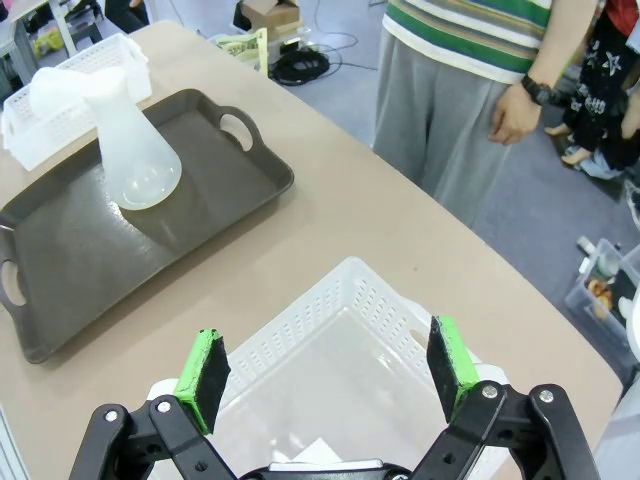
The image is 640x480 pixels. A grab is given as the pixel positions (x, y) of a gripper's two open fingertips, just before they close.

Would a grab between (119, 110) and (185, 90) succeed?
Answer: No

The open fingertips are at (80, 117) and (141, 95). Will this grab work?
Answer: Yes

